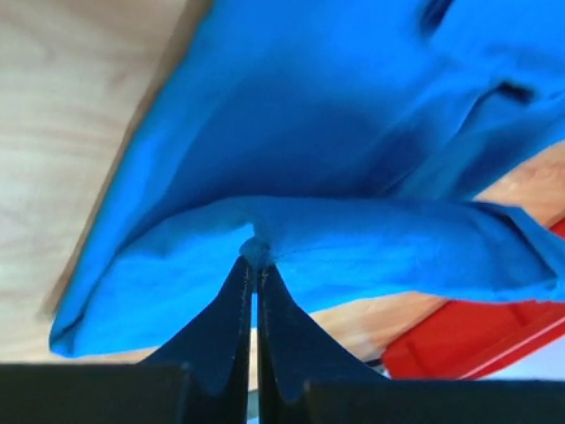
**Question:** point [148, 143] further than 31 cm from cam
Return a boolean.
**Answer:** False

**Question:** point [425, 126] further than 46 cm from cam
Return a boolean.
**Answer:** False

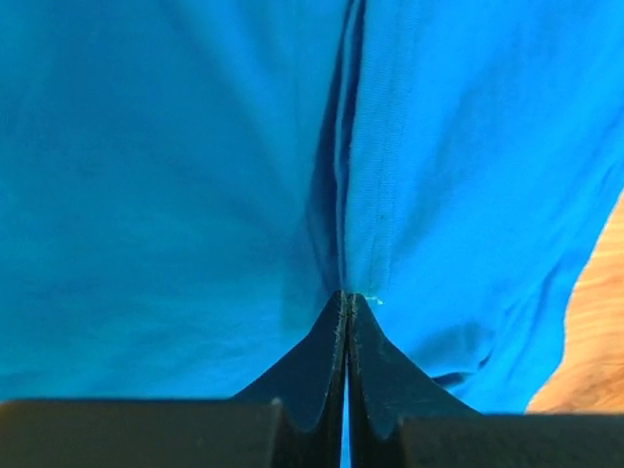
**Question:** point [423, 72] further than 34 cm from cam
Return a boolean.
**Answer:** False

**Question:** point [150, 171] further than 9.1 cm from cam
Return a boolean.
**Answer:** True

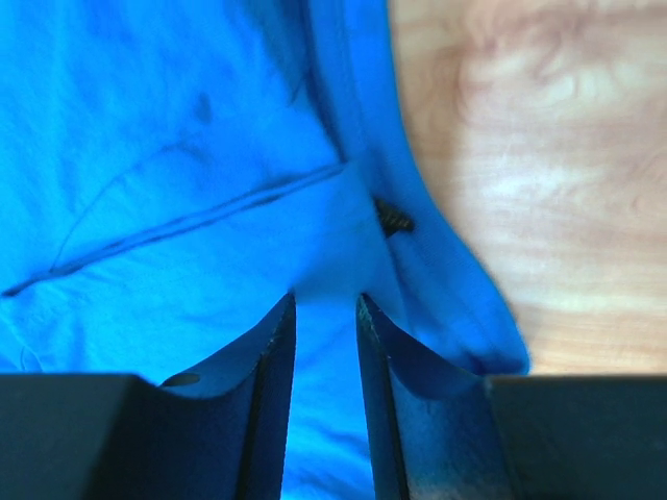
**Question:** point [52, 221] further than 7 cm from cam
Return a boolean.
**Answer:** True

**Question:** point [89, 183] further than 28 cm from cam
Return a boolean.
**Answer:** False

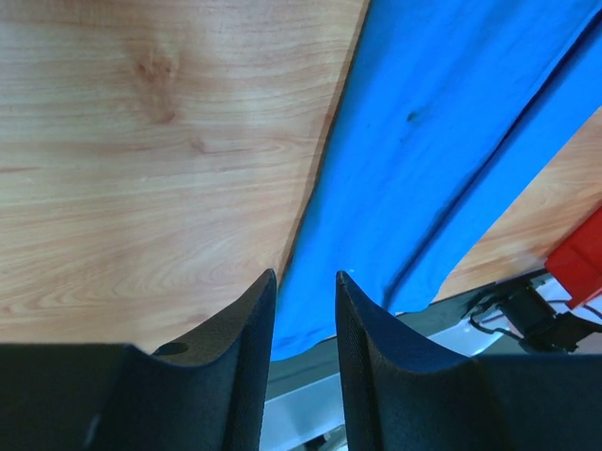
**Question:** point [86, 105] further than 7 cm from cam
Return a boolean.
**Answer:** True

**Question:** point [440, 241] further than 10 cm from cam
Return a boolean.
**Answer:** True

